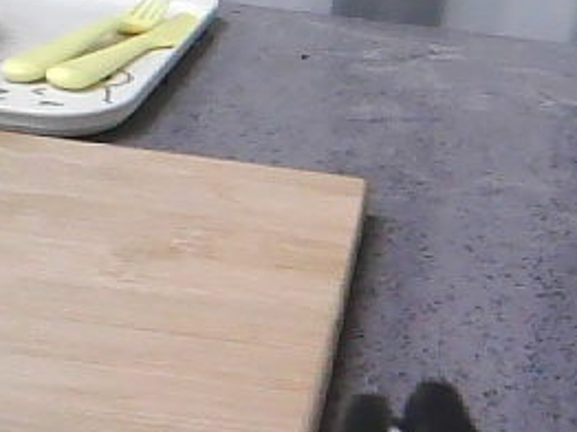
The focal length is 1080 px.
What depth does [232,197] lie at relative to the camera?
0.390m

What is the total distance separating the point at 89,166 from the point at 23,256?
0.243 feet

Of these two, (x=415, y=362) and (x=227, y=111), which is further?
(x=227, y=111)

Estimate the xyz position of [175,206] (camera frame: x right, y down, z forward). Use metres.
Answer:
(-0.039, -0.004, 0.379)

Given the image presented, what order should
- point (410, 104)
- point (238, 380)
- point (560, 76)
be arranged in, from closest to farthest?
point (238, 380), point (410, 104), point (560, 76)

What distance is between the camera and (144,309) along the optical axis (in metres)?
0.313

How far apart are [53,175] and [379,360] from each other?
5.60 inches

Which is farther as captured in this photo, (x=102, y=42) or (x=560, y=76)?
(x=560, y=76)

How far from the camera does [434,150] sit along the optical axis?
0.500 m

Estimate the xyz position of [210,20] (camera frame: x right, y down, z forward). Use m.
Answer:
(-0.046, -0.117, 0.651)

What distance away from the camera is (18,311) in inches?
12.12

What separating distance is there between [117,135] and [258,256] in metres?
0.158

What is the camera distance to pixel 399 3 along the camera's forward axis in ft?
2.446

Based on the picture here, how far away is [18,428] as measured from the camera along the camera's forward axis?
26.0cm

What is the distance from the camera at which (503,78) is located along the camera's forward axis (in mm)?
625

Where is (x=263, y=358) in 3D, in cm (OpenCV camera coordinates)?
(-0.7, 3.8, 29.4)

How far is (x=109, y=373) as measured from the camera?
283 millimetres

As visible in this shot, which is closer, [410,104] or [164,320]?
[164,320]

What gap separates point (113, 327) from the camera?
30.4cm

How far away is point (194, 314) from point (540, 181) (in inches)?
8.56

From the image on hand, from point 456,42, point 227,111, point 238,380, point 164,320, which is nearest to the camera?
point 238,380

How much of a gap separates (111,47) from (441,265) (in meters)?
0.264

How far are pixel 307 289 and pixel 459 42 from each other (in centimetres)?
39.9
